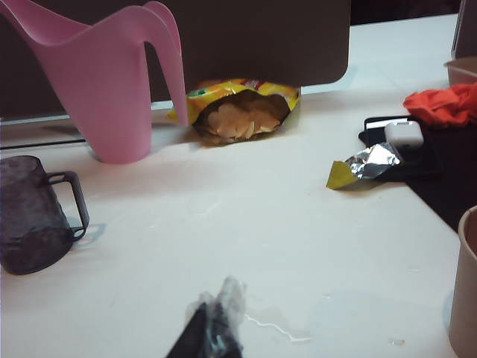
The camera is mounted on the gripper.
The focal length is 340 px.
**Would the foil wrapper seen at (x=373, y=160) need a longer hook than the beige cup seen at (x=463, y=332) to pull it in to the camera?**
yes

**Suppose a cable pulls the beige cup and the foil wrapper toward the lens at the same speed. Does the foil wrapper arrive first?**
no

